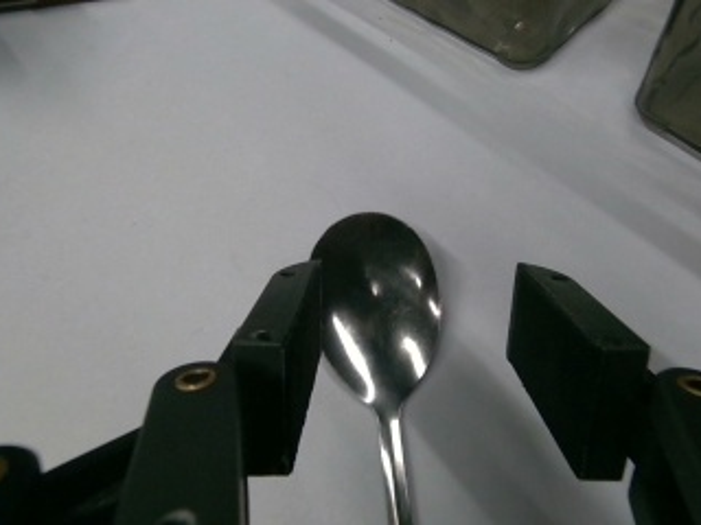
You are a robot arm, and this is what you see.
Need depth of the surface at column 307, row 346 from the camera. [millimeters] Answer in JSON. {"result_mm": 86}
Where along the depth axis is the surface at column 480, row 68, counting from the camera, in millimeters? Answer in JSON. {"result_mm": 166}
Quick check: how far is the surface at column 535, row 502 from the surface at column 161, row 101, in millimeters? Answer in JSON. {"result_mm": 198}
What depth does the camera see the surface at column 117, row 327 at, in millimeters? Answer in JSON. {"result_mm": 159}
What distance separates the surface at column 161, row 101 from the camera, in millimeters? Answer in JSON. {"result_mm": 203}
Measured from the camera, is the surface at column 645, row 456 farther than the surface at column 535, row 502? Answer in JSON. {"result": false}
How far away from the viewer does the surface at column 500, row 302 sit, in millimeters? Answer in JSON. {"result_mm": 129}
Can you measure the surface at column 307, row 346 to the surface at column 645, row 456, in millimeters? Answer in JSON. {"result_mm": 55}
